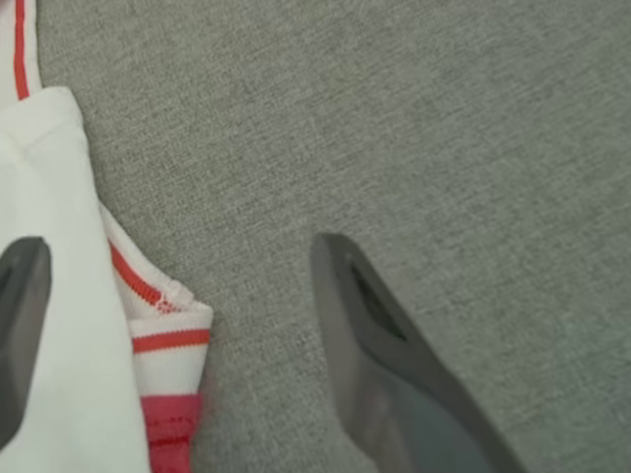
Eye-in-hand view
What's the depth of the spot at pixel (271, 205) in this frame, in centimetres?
16.1 centimetres or so.
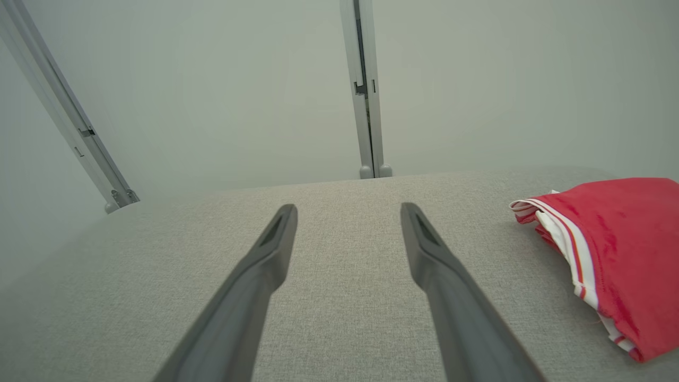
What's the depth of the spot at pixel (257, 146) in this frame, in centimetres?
89.3 centimetres or so.
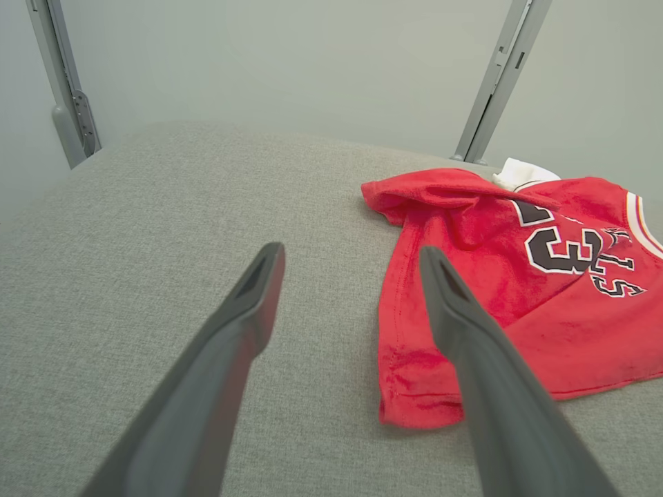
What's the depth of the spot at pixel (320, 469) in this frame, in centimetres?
19.6 centimetres or so.
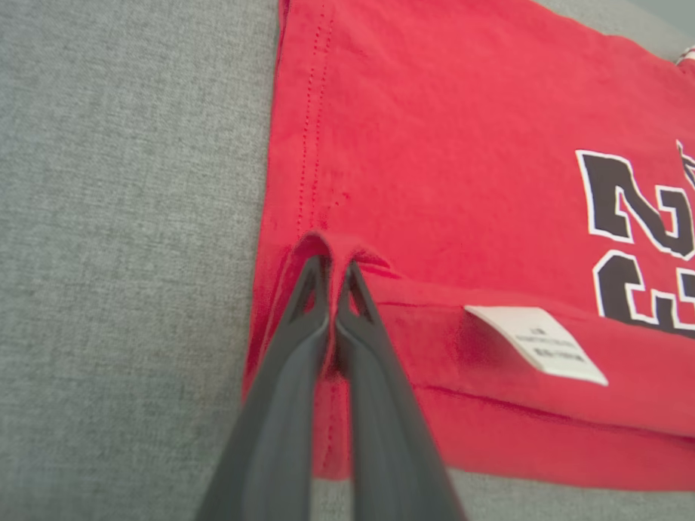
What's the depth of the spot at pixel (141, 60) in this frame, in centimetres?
11.6 centimetres or so.
